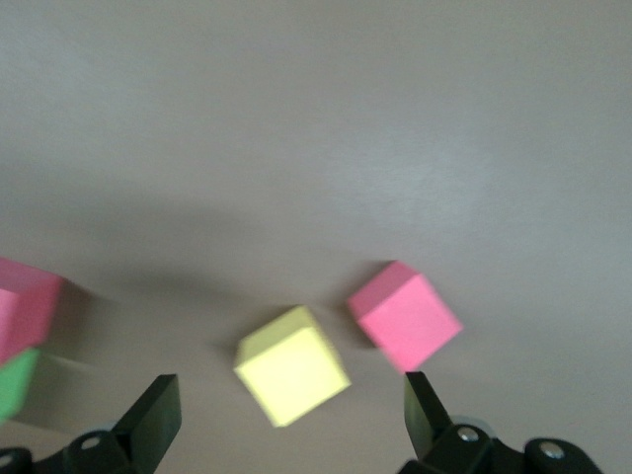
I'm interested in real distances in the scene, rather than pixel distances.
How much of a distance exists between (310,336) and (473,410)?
0.207 m

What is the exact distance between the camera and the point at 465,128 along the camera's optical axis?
346 millimetres

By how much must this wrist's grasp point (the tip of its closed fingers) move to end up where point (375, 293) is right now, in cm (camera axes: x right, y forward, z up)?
(5.8, 15.3, 1.4)

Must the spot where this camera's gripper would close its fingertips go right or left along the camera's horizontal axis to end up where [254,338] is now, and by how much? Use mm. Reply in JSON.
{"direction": "left", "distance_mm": 44}

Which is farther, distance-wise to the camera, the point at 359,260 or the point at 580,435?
the point at 580,435

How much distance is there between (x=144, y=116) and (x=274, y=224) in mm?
140

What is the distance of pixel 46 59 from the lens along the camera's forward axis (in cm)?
30.4

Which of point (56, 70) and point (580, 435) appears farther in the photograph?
point (580, 435)

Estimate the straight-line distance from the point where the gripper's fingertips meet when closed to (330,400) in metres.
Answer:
0.222

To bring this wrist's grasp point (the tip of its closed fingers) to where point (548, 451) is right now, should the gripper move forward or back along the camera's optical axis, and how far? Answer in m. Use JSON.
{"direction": "back", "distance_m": 0.069}

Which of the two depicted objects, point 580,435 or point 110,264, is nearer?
point 110,264

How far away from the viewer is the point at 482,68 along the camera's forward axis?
341 millimetres

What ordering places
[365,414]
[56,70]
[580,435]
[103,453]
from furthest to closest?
1. [580,435]
2. [365,414]
3. [56,70]
4. [103,453]

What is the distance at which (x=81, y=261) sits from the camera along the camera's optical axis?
32.4 centimetres

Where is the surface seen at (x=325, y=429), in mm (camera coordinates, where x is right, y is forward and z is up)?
(7, 366, -183)

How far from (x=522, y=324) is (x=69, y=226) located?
426mm

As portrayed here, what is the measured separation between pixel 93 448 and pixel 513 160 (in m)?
0.373

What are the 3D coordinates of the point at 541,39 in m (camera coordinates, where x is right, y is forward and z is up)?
(0.203, 0.344, 0.180)

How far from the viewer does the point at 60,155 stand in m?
0.313

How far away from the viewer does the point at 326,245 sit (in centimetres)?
34.5

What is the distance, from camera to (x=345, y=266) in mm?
349

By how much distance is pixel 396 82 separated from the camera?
0.334 metres

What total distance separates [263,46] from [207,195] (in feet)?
0.437

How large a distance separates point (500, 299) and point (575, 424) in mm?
162

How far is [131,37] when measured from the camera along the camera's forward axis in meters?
0.308

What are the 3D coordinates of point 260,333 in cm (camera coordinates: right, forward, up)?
(-5.1, 33.3, -8.2)

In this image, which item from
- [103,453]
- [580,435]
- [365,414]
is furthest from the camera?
[580,435]
